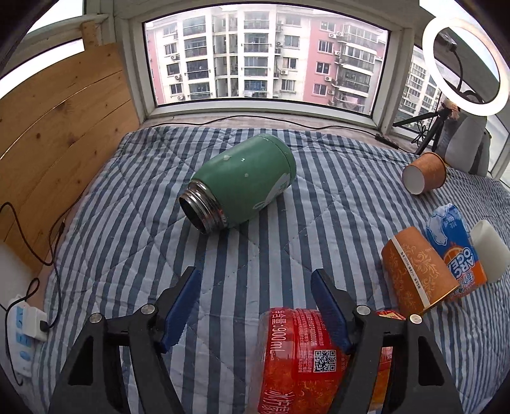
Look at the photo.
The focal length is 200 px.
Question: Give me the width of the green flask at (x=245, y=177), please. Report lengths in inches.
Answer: Approx. 3 in

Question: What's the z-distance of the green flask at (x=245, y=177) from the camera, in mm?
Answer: Approx. 180 mm

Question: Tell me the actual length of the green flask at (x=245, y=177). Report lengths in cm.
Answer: Approx. 13 cm

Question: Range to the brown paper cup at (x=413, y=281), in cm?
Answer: Approx. 13 cm

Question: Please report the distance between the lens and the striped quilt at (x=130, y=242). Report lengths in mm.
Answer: Approx. 200 mm

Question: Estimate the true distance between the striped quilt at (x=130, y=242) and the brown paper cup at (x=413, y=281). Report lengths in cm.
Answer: Approx. 30 cm

